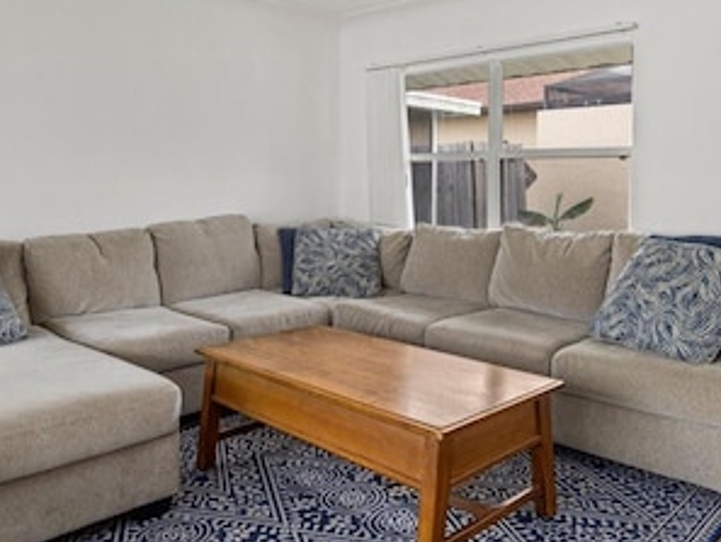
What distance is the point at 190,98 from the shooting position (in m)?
4.24

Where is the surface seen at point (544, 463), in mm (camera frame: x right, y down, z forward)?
(623, 636, 2511)

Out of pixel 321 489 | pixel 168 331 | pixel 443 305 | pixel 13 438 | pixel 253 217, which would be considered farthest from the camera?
pixel 253 217

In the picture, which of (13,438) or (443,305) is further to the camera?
(443,305)

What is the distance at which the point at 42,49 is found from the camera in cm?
356

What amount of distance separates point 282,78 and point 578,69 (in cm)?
195

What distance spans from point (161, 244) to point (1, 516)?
202cm

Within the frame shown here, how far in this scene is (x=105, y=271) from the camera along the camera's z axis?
363 cm

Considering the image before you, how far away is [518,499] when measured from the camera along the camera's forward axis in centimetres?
242

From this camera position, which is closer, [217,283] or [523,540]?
[523,540]

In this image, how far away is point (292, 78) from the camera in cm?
481

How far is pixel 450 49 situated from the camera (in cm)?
437

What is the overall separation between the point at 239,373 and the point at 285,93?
2.58 meters

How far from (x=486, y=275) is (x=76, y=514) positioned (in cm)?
238

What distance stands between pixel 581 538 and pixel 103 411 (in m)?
1.58

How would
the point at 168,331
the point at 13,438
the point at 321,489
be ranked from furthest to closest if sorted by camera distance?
the point at 168,331 > the point at 321,489 > the point at 13,438

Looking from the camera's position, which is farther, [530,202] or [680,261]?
[530,202]

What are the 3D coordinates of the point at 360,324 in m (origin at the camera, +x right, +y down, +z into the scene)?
(0.00, 0.26, 3.74)

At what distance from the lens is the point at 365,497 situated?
8.75 ft

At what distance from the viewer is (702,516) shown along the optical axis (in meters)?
2.58

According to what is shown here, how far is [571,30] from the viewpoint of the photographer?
3.79 meters

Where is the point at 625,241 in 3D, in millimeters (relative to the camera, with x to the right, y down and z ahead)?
(1258, -152, 3415)

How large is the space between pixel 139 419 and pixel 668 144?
276 cm
